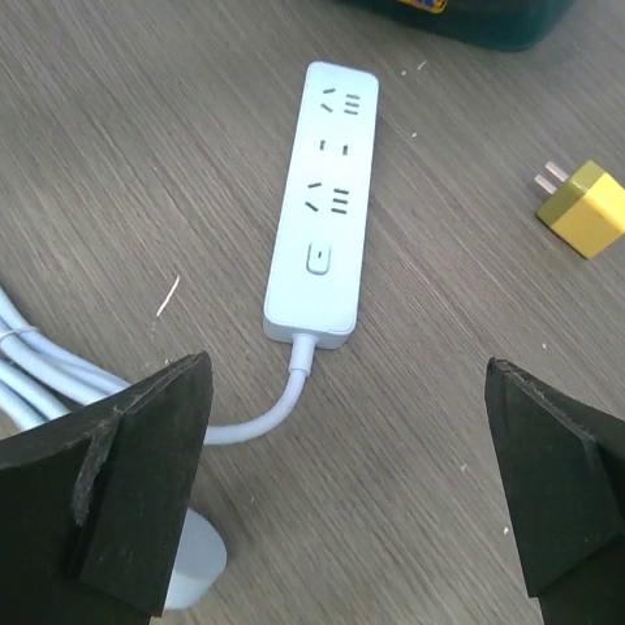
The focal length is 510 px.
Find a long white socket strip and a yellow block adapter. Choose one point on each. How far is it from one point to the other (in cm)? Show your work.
Long white socket strip: at (311, 298), depth: about 23.9 cm
Yellow block adapter: at (590, 211), depth: about 29.1 cm
Gap in the image plane: about 16.4 cm
Depth gap = 29.1 - 23.9 = 5.2 cm
Distance = sqrt(gap in the image plane^2 + depth gap^2) = sqrt(16.4^2 + 5.2^2) = 17.2 cm
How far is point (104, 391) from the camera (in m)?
0.204
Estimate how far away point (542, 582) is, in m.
0.103
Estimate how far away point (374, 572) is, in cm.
22.3
